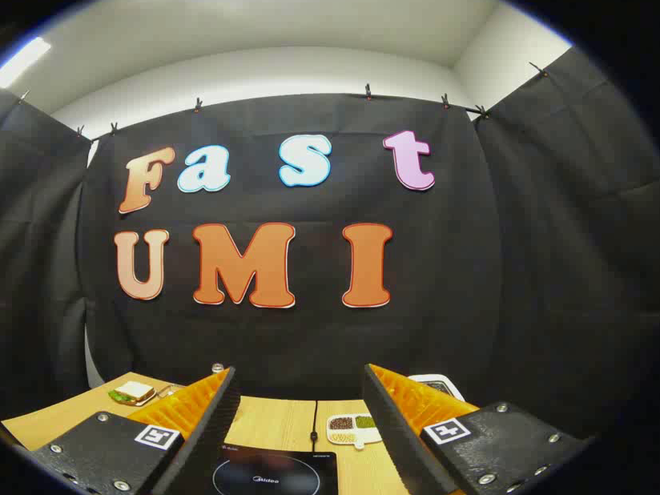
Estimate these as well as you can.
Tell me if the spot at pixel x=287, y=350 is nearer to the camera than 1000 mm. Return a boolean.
True

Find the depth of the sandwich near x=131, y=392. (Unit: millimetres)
465 mm.

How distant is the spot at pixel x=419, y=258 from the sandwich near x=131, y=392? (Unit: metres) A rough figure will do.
1.05 m.

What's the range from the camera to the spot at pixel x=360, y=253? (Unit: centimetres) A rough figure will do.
82 cm.

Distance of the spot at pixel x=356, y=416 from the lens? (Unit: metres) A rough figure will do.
0.56 m.

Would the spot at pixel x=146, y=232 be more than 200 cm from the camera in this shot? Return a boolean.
False

